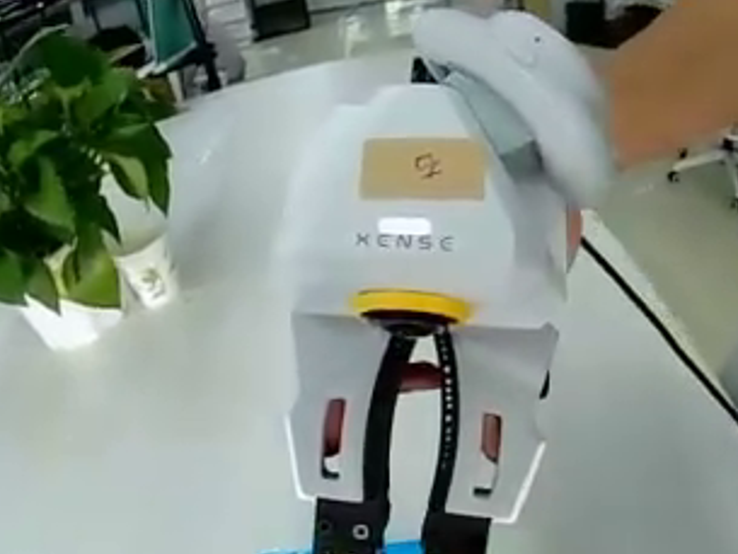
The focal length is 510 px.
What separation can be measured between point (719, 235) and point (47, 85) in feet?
6.886

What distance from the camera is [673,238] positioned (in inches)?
66.65

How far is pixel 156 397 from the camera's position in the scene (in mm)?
440

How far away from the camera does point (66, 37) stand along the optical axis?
1.360ft

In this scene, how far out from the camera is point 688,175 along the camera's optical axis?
2060mm

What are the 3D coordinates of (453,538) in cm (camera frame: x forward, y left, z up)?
(14.4, -2.7, -8.2)

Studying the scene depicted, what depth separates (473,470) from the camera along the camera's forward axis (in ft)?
0.486

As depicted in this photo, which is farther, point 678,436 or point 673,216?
point 673,216

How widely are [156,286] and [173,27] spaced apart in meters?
1.241

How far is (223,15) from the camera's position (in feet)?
17.048

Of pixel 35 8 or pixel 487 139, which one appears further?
pixel 35 8

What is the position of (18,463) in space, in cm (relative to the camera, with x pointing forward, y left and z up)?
(39.5, 35.2, -17.4)

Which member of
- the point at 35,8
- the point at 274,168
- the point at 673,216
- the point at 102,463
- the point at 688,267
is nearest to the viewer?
the point at 102,463

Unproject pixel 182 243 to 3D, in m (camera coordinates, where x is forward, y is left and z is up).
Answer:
(0.686, 0.262, 0.052)

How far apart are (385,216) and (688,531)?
30.5 cm

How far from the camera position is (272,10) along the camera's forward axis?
5203 mm

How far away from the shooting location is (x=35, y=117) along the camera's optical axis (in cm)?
39.8

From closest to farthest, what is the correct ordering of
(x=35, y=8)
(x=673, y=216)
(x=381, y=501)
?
(x=381, y=501) < (x=673, y=216) < (x=35, y=8)

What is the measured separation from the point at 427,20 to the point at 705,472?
339mm

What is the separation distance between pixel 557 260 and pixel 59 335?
1.903ft

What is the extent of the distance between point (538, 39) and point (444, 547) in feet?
0.476

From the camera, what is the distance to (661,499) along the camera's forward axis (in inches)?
10.81

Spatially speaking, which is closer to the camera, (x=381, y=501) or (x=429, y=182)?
(x=429, y=182)
